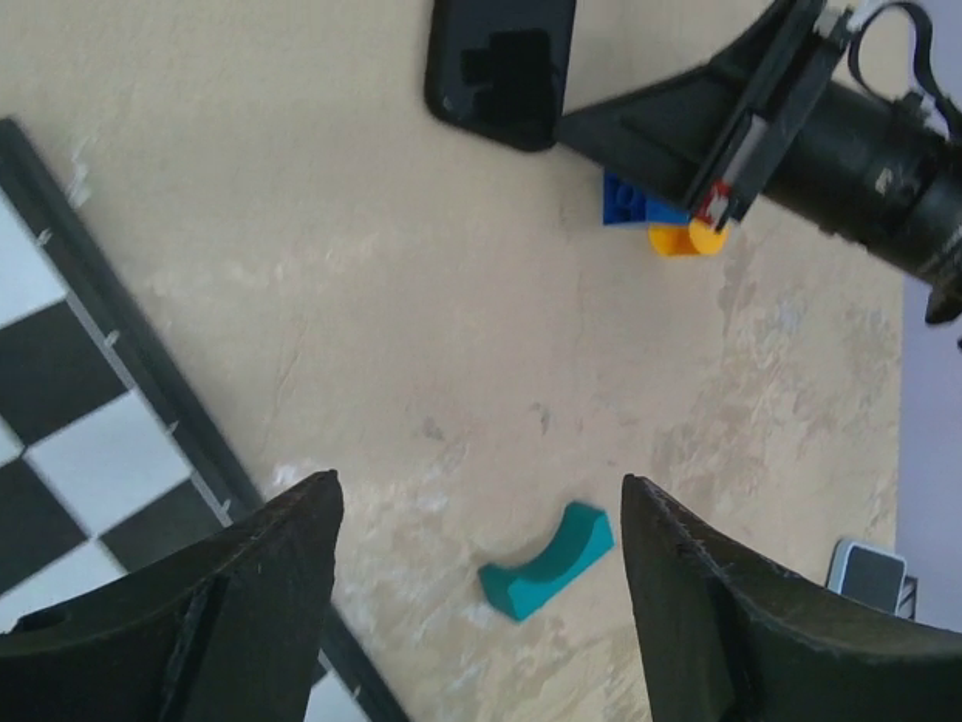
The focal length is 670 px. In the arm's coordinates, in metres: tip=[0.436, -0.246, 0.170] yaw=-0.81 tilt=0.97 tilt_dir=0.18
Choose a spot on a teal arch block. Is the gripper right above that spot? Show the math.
Teal arch block: at (521, 586)
Spot straight below the gripper: (256, 411)
Error right in the image ≈ 0.125 m
Error up in the image ≈ -0.098 m
Image right, in the arm's axes = (cos(yaw), sin(yaw)) = (cos(-0.81), sin(-0.81)) = (0.689, -0.724)
Image up, in the arm's axes = (-sin(yaw), cos(yaw)) = (0.724, 0.689)
Move = error right × image right + error up × image up = 0.125 × (0.689, -0.724) + (-0.098) × (0.724, 0.689) = (0.015, -0.158) m
New position = tip + move = (0.436, -0.246) + (0.015, -0.158) = (0.451, -0.404) m
Length of the move = √(0.015² + (-0.158)²) = 0.159 m
Lined up (within 0.02 m)? 0.159 ≥ 0.02, so no
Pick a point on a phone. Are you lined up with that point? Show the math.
Phone: at (498, 39)
Spot straight below the gripper: (256, 411)
Error right in the image ≈ 0.108 m
Error up in the image ≈ 0.167 m
Image right, in the arm's axes = (cos(yaw), sin(yaw)) = (cos(-0.81), sin(-0.81)) = (0.689, -0.724)
Image up, in the arm's axes = (-sin(yaw), cos(yaw)) = (0.724, 0.689)
Move = error right × image right + error up × image up = 0.108 × (0.689, -0.724) + 0.167 × (0.724, 0.689) = (0.195, 0.037) m
New position = tip + move = (0.436, -0.246) + (0.195, 0.037) = (0.631, -0.209) m
Length of the move = √(0.195² + 0.037²) = 0.198 m
Lined up (within 0.02 m)? 0.198 ≥ 0.02, so no
